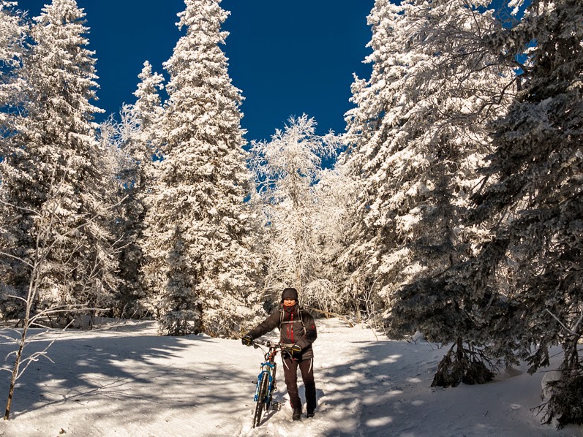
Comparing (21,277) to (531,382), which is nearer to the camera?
(531,382)

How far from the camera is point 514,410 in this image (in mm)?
5835

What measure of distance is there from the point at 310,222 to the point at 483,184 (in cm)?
1781

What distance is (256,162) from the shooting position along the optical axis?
24.7 metres

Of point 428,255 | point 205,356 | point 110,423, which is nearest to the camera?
point 110,423

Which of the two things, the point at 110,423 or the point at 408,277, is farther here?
the point at 408,277

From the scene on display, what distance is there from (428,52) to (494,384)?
6674mm

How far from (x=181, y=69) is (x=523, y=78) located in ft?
58.0

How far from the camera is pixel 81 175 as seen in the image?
21052 mm

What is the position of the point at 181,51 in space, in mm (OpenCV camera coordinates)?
(-5432, -8267, 20300)

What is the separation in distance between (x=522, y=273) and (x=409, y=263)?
1002cm

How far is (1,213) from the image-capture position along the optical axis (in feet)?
60.0

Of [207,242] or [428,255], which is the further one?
[207,242]

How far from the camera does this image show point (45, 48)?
66.3 feet

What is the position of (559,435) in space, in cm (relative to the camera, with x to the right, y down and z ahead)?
(313, 255, 484)

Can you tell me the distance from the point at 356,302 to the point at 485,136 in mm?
15004

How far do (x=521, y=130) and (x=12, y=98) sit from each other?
18.4 m

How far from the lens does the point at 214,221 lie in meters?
19.5

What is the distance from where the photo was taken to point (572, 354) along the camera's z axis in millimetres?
4977

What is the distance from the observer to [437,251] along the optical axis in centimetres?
848

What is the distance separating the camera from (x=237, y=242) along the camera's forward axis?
66.9ft

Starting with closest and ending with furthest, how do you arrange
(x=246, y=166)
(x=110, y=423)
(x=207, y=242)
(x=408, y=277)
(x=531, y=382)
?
(x=110, y=423), (x=531, y=382), (x=408, y=277), (x=207, y=242), (x=246, y=166)

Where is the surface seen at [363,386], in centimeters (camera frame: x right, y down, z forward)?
(159, 375, 915)
